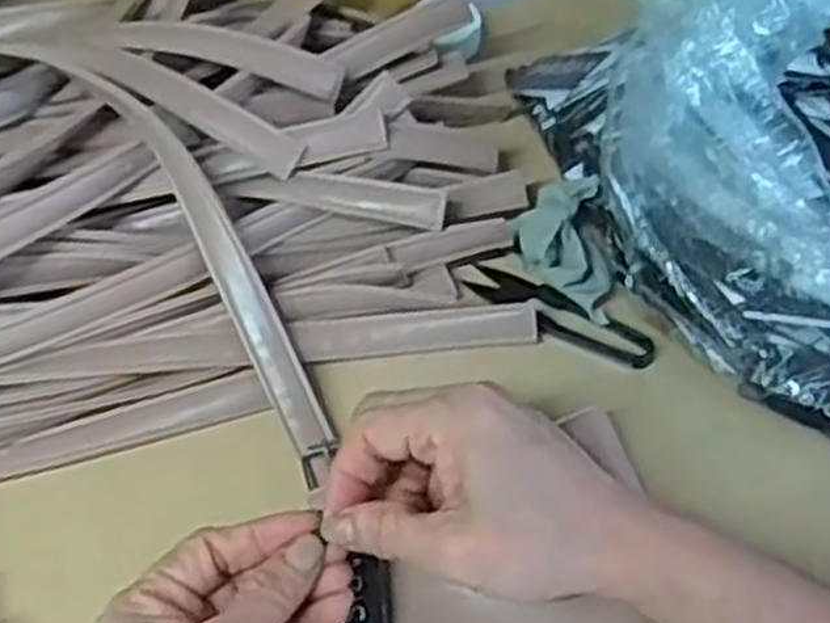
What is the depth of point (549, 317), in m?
0.485
